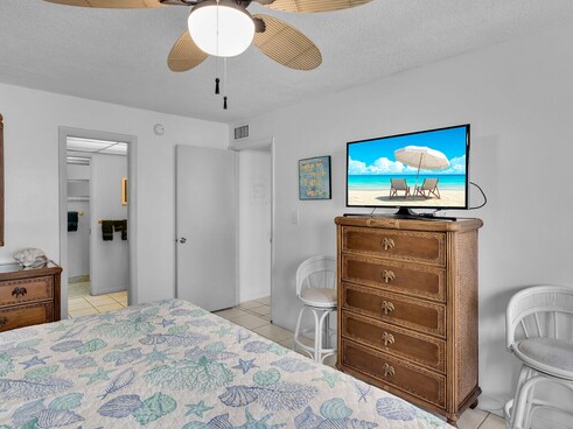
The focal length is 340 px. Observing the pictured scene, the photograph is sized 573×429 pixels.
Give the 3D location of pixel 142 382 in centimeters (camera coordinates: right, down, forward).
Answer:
(-53, 62, 128)

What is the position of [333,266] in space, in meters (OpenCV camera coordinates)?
(0.43, 0.47, 3.19)

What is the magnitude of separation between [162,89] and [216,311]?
8.73 feet

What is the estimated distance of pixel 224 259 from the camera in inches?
171

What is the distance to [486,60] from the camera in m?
2.25

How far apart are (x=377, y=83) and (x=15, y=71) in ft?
9.36

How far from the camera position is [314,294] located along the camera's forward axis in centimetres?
284

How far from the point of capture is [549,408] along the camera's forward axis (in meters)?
2.11

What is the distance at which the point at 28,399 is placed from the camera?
1.17 meters

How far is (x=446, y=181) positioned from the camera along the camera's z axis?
228 centimetres

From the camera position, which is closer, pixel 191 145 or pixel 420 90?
pixel 420 90

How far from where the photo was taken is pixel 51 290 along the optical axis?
2795 mm

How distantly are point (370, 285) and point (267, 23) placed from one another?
175 centimetres

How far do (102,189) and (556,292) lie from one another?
5.32m

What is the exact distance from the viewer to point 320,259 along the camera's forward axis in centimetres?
316

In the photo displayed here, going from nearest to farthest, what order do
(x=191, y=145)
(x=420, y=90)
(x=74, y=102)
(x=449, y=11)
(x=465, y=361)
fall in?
(x=449, y=11) → (x=465, y=361) → (x=420, y=90) → (x=74, y=102) → (x=191, y=145)

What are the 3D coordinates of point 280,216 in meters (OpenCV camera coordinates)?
(-0.07, 0.01, 3.74)

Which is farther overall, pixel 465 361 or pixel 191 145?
pixel 191 145

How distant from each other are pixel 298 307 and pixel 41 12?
311cm

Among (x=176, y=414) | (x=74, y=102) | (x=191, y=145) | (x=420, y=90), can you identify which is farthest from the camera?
(x=191, y=145)

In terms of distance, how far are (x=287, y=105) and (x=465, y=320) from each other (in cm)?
254

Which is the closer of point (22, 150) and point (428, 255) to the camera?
point (428, 255)

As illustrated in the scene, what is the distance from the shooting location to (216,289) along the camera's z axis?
4265 millimetres
